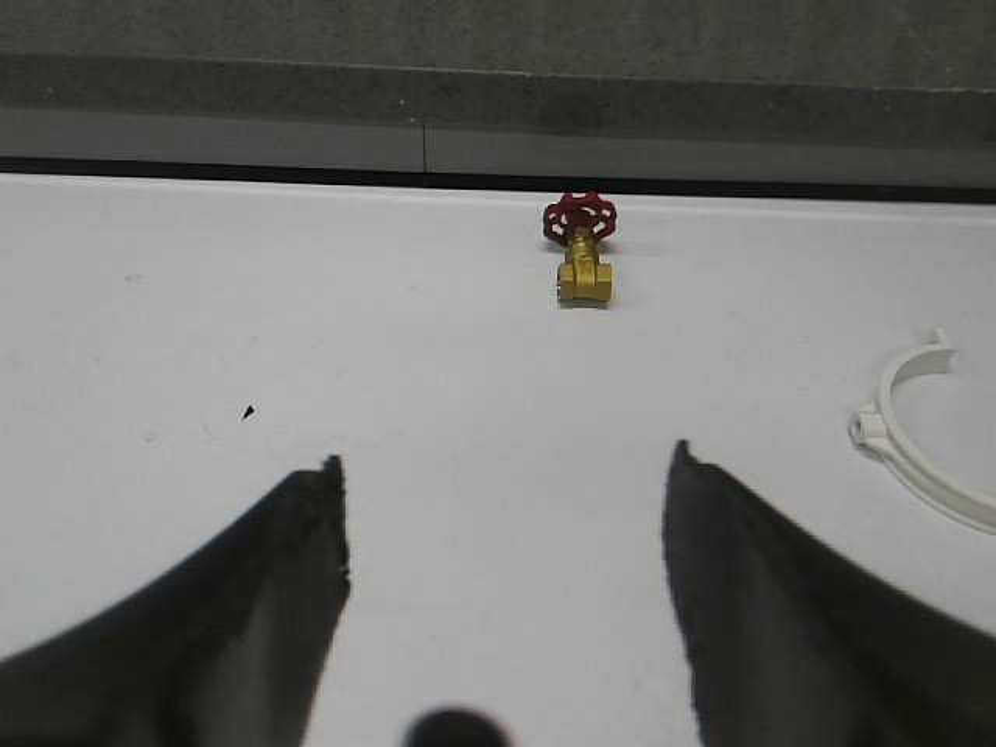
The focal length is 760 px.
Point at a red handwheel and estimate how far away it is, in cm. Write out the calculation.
Position in the image: (579, 210)
Opposite edges: (543, 220), (616, 216)
Apparent span = sqrt((616 - 543)^2 + (220 - 216)^2) = 73 px
Real span: about 5.0 cm
Distance from the camera = focal length * real span / apparent span = 760 * 5.0 / 73 = 52.1 cm
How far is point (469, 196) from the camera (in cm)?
58.9
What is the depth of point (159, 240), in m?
0.54
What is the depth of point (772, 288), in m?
0.52
